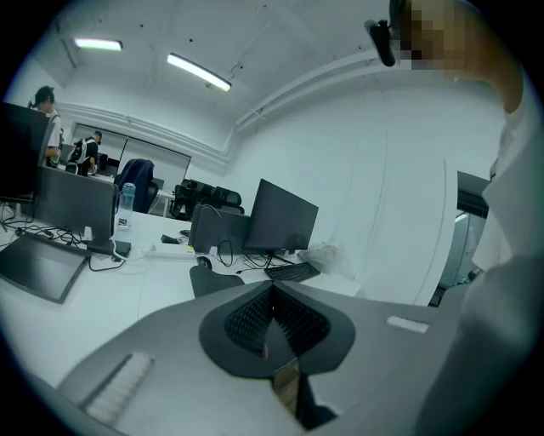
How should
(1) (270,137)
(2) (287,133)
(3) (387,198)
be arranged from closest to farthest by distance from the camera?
(3) (387,198)
(2) (287,133)
(1) (270,137)

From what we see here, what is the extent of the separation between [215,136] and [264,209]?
308.7cm

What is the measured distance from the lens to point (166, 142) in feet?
7.426

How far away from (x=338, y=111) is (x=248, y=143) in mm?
2126

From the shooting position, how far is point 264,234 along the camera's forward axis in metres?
0.692

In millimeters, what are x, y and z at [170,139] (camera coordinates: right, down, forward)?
(-2316, -1818, 2250)

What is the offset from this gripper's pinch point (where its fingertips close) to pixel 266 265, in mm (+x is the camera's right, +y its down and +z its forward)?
(-33, 235, 642)

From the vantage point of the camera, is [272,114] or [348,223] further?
[272,114]

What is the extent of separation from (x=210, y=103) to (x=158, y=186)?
9.291 feet

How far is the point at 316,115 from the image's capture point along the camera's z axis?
58.39 inches

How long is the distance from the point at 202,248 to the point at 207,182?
3.150 m

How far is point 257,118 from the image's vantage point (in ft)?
7.452

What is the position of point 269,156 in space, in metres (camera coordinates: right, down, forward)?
(-0.013, -1.046, 2.062)

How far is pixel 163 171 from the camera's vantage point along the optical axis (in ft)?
8.391

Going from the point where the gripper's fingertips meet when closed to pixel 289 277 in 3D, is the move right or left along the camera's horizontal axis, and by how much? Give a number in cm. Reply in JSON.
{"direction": "right", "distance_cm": 9.3}

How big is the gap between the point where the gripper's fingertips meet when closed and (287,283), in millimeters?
12

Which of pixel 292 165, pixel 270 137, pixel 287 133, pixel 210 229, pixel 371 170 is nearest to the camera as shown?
pixel 210 229

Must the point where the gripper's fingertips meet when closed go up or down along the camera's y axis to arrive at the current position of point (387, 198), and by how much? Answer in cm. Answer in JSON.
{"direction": "up", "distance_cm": 20.4}

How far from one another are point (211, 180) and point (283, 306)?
3738mm

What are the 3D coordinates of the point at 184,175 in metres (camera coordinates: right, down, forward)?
(-2.218, -1.086, 2.886)

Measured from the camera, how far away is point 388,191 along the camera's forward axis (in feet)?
2.638

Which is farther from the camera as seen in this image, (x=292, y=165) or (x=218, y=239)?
(x=292, y=165)

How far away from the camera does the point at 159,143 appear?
2248 millimetres

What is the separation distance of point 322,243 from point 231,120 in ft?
11.609

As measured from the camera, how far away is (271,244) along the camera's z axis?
0.743 metres

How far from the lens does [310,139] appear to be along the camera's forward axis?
1496mm

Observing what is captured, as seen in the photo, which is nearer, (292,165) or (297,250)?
(297,250)
